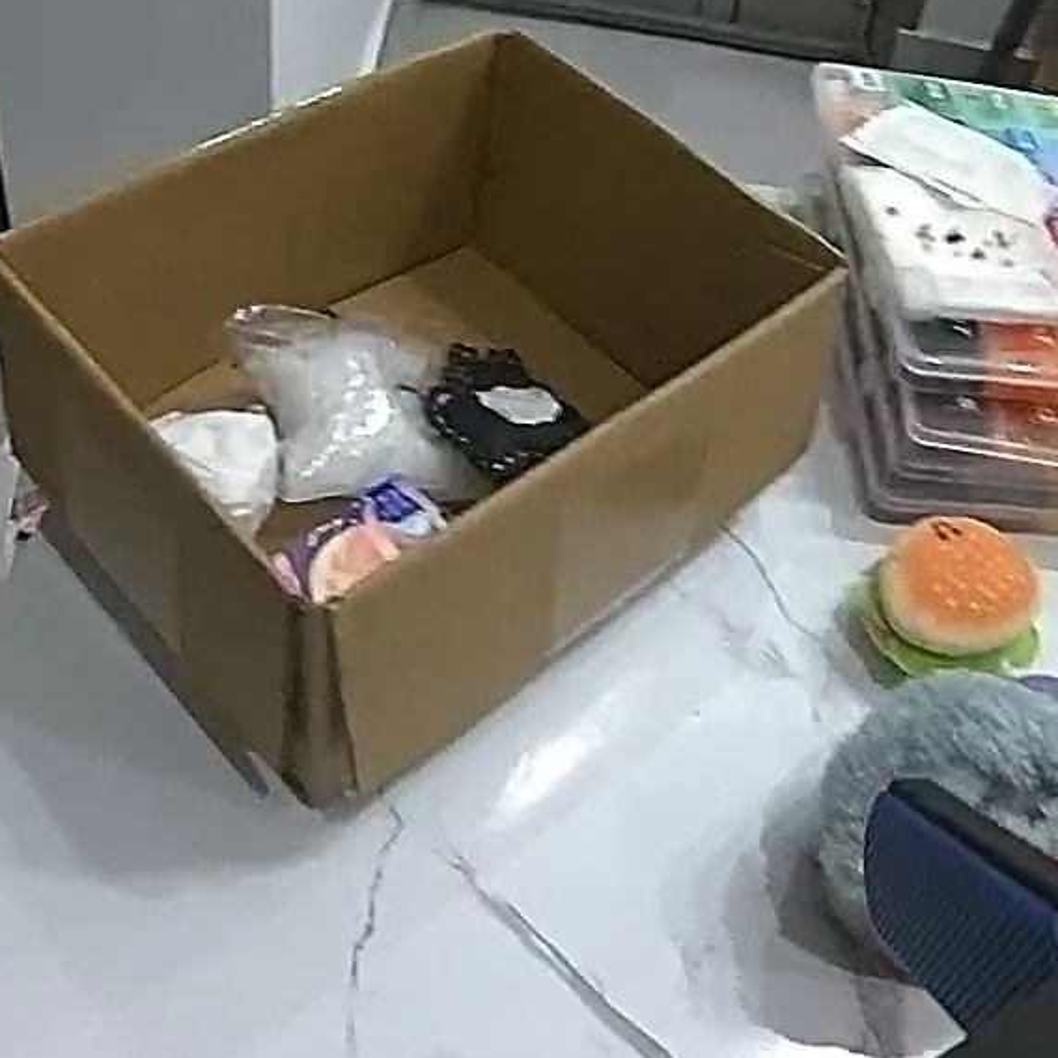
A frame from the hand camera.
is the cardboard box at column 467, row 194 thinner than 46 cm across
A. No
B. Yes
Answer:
B.
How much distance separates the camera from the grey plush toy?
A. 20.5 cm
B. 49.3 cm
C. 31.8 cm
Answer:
C.
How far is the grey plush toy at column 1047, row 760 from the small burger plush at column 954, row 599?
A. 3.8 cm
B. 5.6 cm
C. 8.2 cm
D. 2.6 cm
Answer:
C.
